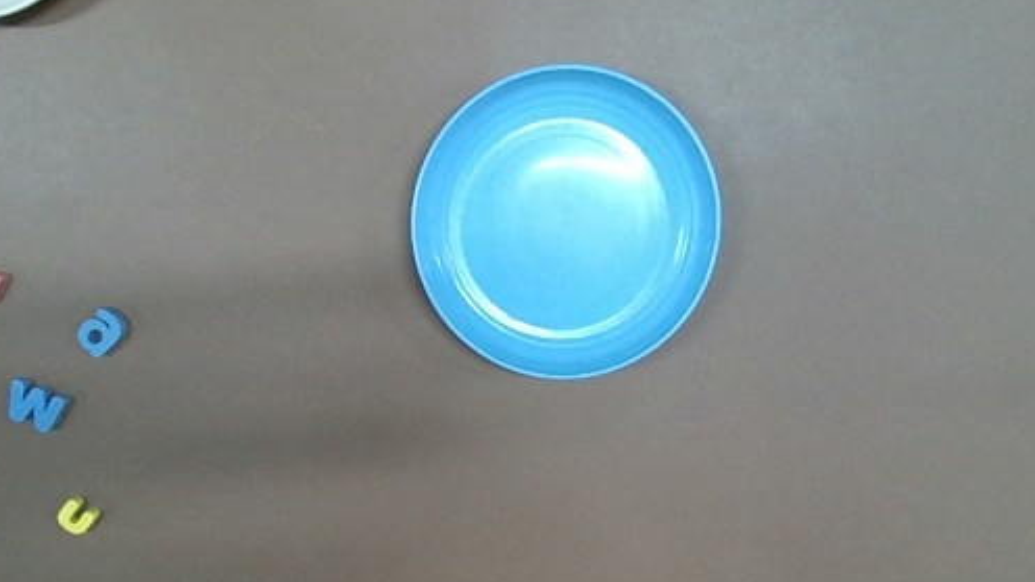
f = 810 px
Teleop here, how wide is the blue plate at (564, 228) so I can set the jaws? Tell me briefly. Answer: Close to 19.5 cm.
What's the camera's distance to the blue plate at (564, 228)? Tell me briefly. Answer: Approximately 53.4 cm.
